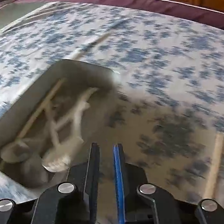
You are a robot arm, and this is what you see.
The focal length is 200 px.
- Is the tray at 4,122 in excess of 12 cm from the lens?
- Yep
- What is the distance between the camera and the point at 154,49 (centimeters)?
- 43.1 cm, roughly.
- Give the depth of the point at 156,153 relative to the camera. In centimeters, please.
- I'd say 25.9 cm.
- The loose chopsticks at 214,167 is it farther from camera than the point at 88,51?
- Nope
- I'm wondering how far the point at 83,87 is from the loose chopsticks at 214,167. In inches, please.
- About 9.6 in, straight-line.
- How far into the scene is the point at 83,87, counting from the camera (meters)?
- It's 0.336 m away.
